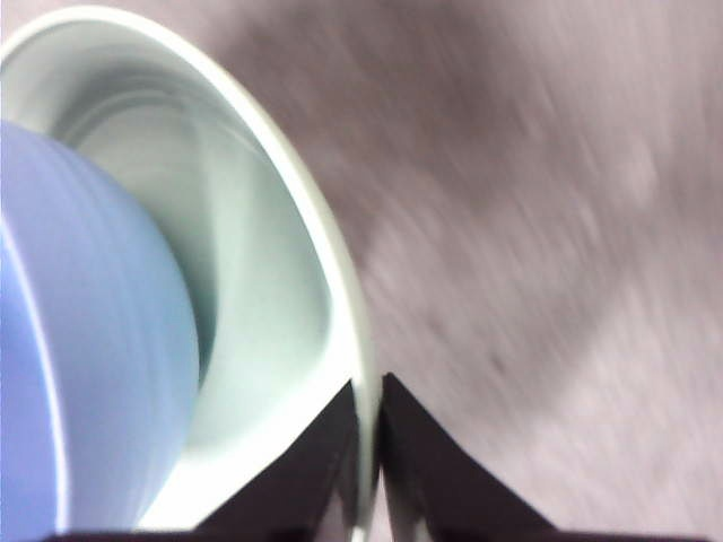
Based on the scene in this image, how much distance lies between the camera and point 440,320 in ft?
0.610

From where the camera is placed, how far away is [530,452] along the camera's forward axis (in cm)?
17.7

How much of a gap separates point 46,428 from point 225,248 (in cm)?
8.3

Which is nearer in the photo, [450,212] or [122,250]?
[122,250]

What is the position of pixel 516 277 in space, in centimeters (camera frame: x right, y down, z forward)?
(4.9, 0.3, 17.1)

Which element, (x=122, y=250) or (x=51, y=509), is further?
(x=51, y=509)

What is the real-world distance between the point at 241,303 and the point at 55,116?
0.280 ft

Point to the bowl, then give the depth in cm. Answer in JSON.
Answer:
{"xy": [79, 340], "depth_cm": 10.0}

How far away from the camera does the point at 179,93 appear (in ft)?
0.475

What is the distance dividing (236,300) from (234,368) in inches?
0.84

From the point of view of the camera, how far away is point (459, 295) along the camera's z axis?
181mm

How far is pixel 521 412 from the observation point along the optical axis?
0.176 metres

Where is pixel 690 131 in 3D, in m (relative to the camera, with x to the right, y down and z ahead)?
(0.090, -0.039, 0.143)

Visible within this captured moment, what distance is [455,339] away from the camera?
0.184 m

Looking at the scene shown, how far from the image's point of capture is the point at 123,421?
10.6 cm

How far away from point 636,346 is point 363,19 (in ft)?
0.473

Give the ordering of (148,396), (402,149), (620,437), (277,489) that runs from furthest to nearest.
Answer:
1. (402,149)
2. (620,437)
3. (148,396)
4. (277,489)

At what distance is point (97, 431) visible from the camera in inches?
3.92
